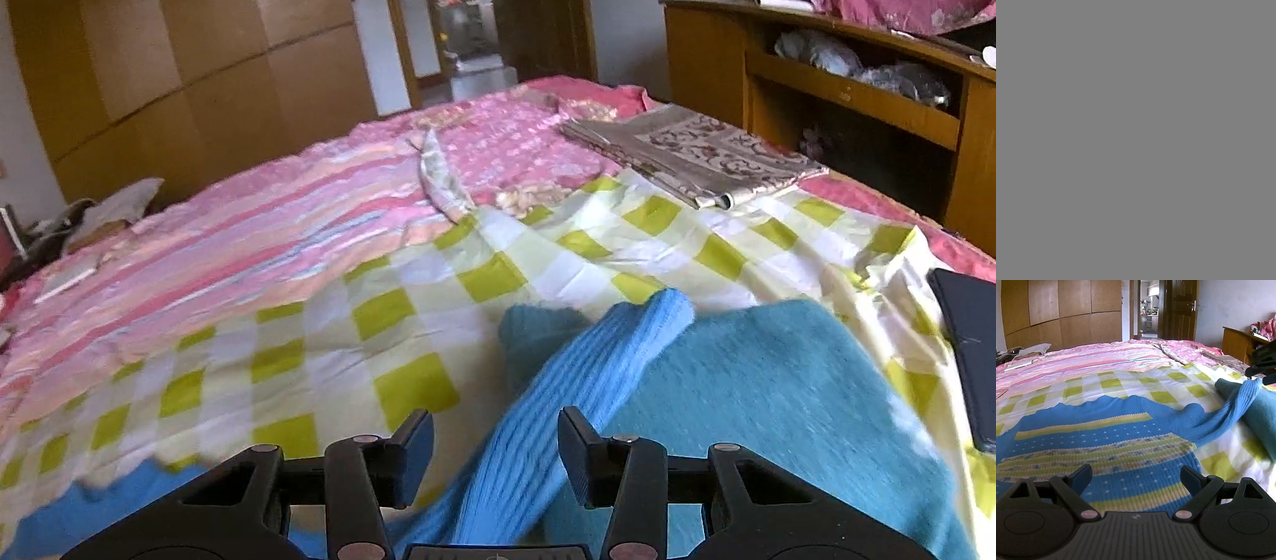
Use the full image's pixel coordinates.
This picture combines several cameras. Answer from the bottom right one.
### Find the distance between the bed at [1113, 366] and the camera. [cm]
62.5

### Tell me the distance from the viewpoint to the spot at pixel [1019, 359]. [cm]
103.0

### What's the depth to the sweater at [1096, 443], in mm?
262

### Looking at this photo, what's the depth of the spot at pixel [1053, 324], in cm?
166.6

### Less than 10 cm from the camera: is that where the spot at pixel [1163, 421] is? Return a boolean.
False

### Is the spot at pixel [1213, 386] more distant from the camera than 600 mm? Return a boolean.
False

